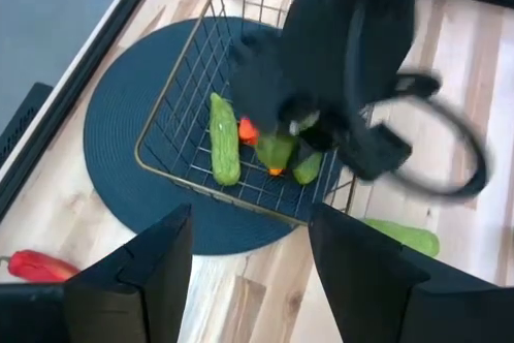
I'm trying to aim at the red pepper at (34, 266) — tell me the sideways and up/down shift.
A. 23.2cm right, 19.7cm up
B. 23.2cm left, 19.7cm up
C. 23.2cm right, 19.7cm down
D. 23.2cm left, 19.7cm down
Answer: D.
Where's the basket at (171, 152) relative to the claw, left or right?
A. left
B. right
Answer: A.
From the fingertips, how far forward (along the gripper axis) is the basket?
A. 19.5cm
B. 116.3cm
C. 64.2cm
D. 35.4cm
Answer: D.
Tell me how far into the scene the red pepper at (34, 266) sits, measured from the camera.
A. 39.5cm
B. 69.4cm
Answer: A.
how far ahead of the gripper tips is the light green vegetable at (222, 116) along its axis
A. 137.7cm
B. 34.9cm
C. 273.5cm
D. 69.4cm
Answer: B.
